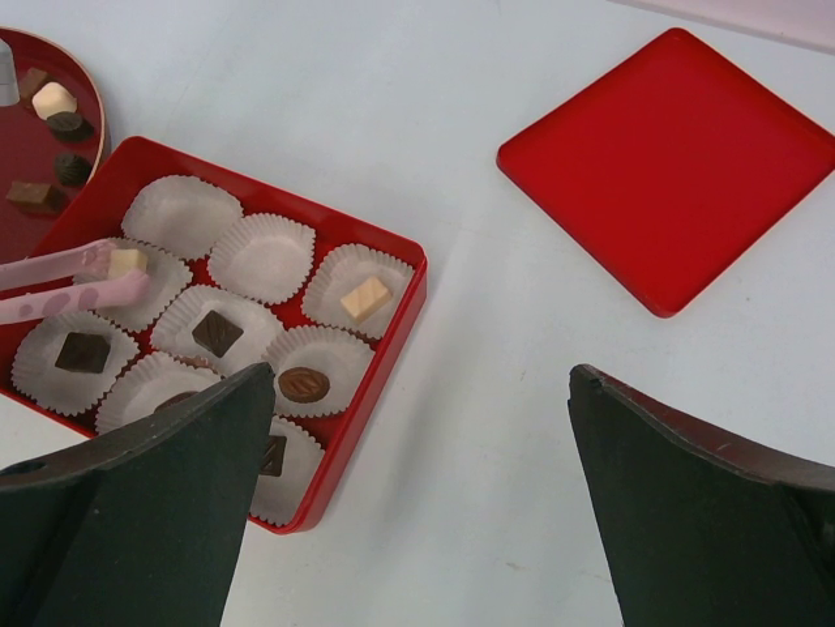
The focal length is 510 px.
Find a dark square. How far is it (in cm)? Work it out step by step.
Location: (85, 352)
Endpoints: (62, 350), (107, 356)
Apparent size = sqrt((107 - 62)^2 + (356 - 350)^2) = 45 px
Actual size: about 3.2 cm
Distance from the camera = focal length * actual size / apparent size = 510 * 3.2 / 45 = 36.3 cm
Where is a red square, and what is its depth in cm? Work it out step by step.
Location: (673, 160)
Endpoints: (600, 79), (751, 244)
Apparent size = sqrt((751 - 600)^2 + (244 - 79)^2) = 224 px
Actual size: about 19.8 cm
Distance from the camera = focal length * actual size / apparent size = 510 * 19.8 / 224 = 45.1 cm
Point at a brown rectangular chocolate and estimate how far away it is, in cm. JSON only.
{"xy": [33, 196], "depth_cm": 40.6}
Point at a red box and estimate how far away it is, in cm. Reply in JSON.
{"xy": [140, 160], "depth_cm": 38.6}
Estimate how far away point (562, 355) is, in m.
0.376
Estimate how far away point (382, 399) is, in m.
0.365
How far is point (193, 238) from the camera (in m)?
0.400
